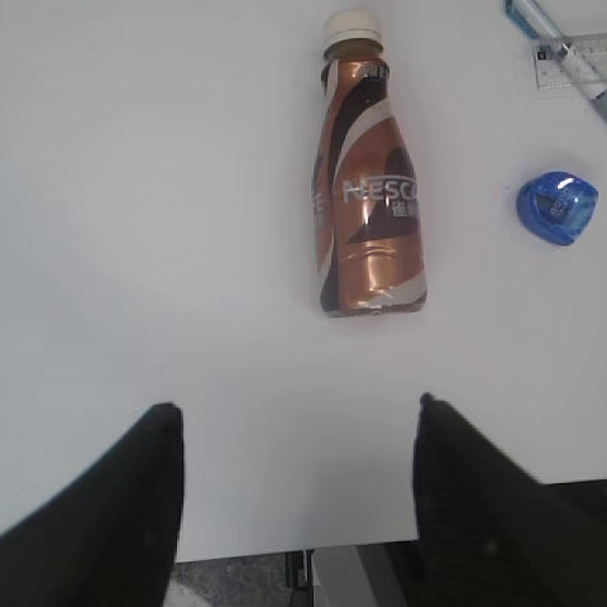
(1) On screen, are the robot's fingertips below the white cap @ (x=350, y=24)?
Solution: Yes.
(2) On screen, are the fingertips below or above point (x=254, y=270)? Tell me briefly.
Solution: In the photo, the fingertips are below point (x=254, y=270).
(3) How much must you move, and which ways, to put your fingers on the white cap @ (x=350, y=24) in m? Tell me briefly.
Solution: Should be 0.029 m to the right, 0.081 m up and 0.261 m forward.
